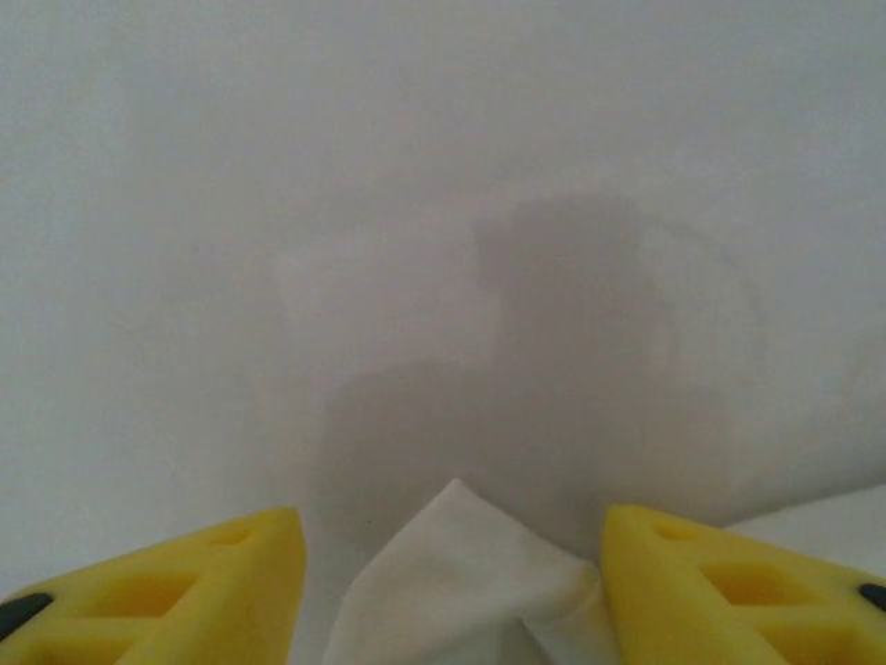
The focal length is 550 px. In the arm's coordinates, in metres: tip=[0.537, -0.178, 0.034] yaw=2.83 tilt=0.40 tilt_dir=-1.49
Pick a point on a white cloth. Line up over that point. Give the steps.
White cloth: pixel (445, 596)
Where the gripper would land: (455, 527)
Offset right in the picture ≈ -0.001 m
Offset up in the picture ≈ -0.011 m
Picture right, in the arm's axes = (cos(yaw), sin(yaw)) = (cos(2.83), sin(2.83)) = (-0.952, 0.307)
Picture up, in the arm's axes = (-sin(yaw), cos(yaw)) = (-0.307, -0.952)
Move = offset right * picture right + offset up * picture up = -0.001 * (-0.952, 0.307) + (-0.011) * (-0.307, -0.952) = (0.004, 0.010) m
New position = tip + move = (0.537, -0.178) + (0.004, 0.010) = (0.541, -0.168) m
Length of the move = sqrt(0.004^2 + 0.010^2) = 0.011 m
Lined up to begin with (within 0.02 m)? 0.011 < 0.02, so yes
